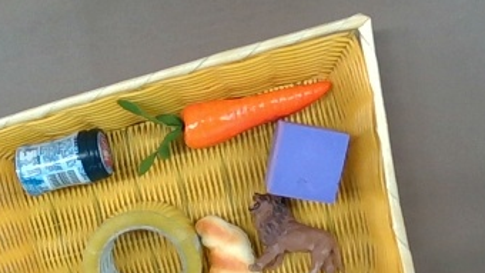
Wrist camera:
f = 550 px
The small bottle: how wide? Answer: 1.7 inches
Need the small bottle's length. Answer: 3.4 inches
